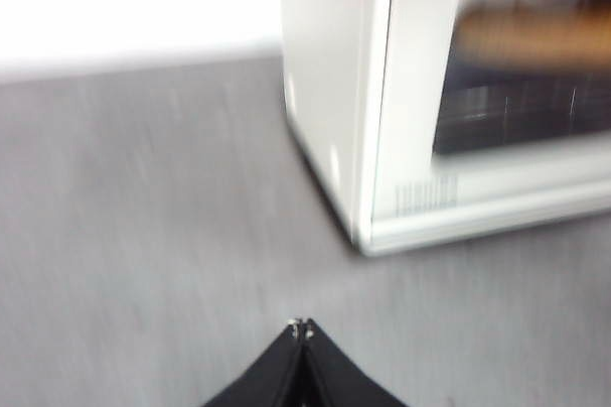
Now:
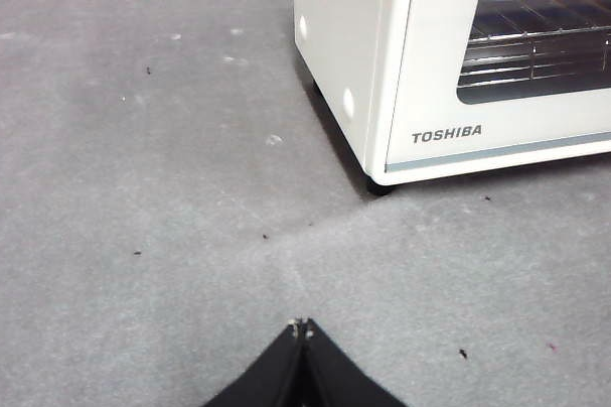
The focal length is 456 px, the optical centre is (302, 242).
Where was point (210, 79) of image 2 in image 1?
[209, 151]
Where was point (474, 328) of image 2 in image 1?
[460, 377]
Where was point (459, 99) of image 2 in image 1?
[436, 167]
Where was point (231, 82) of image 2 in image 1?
[228, 154]
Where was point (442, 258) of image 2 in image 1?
[427, 312]
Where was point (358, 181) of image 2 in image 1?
[347, 242]
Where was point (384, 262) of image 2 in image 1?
[372, 315]
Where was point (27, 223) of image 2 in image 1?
[31, 277]
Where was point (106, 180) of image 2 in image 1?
[109, 239]
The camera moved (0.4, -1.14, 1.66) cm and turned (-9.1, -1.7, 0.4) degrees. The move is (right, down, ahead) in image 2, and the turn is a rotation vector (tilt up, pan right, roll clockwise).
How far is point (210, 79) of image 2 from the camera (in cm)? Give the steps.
Match in image 1: (209, 151)
Lens distortion: small
With the camera's turn undone = (209, 151) rotated by (9.1, 1.7, -0.4) degrees = (218, 74)
Disparity in x = 218 − 210 = 8 px, too small to triangulate
Depth by eye ≈ 41.4 cm
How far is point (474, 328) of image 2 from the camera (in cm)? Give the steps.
Match in image 1: (460, 377)
Lens distortion: small
With the camera's turn undone = (460, 377) rotated by (9.1, 1.7, -0.4) degrees = (470, 301)
Disparity in y = 301 − 328 = -27 px
Pixels from centre = 301 − 242 = 59 px
Depth = (focal length × move down − pixels from centre × move ahead) / disparity = (456 × (-1.14) − 59 × 1.66) / (-27) = (-519.84 − 97.94) / (-27) = -617.78 / (-27) = 22.9 cm
